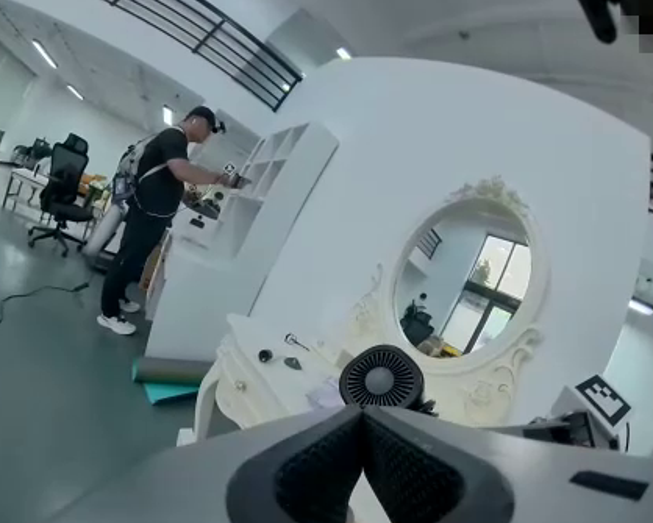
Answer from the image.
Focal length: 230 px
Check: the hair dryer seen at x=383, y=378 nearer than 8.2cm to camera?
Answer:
No.
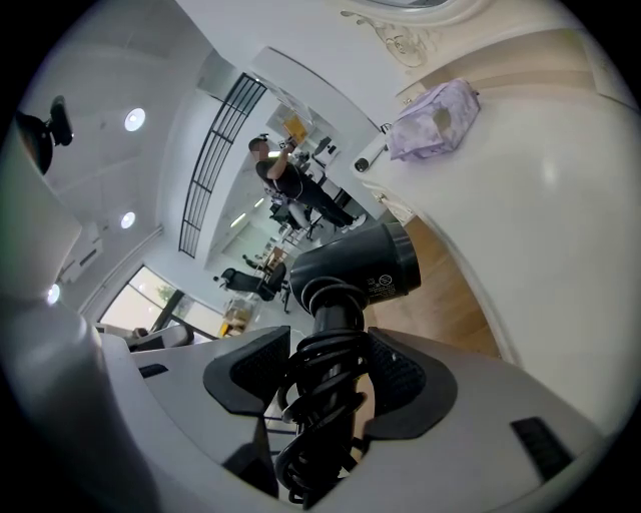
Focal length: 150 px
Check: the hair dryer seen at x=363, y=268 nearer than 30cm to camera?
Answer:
Yes.
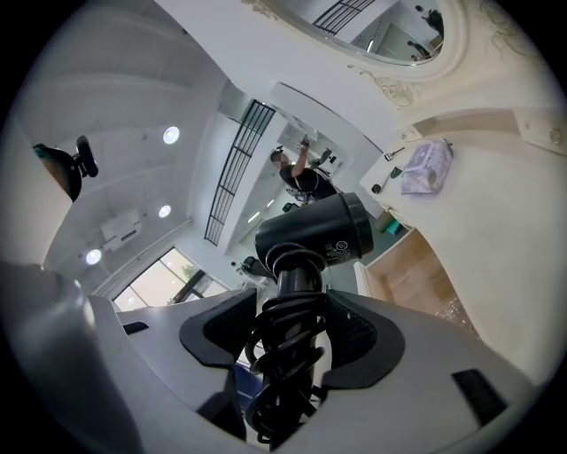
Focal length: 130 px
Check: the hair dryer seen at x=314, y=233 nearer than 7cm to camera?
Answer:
No.
